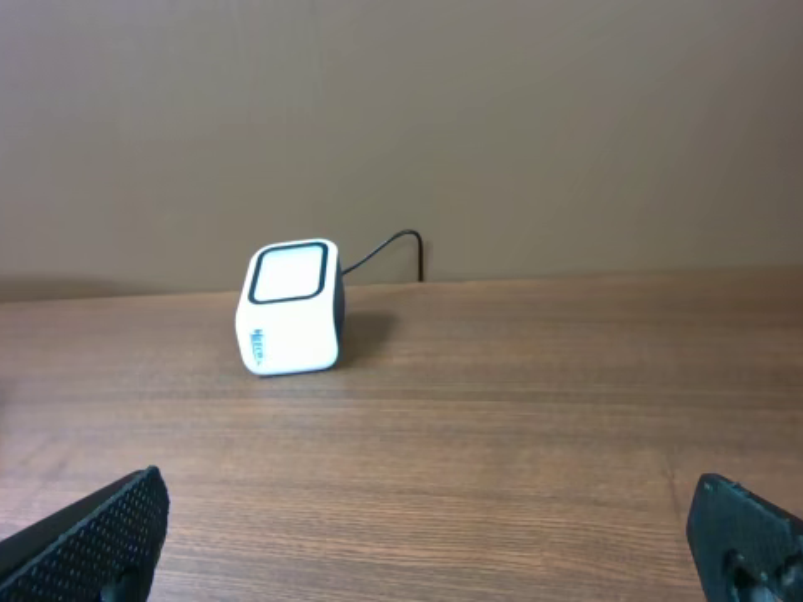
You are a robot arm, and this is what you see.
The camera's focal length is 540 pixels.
Tool tip moves 80 cm along its heading. Still short of the white barcode scanner at (290, 310) afterwards? -> No.
L/R offset to the white barcode scanner at (290, 310) from the tips? -> It comes to 12.5 cm to the left.
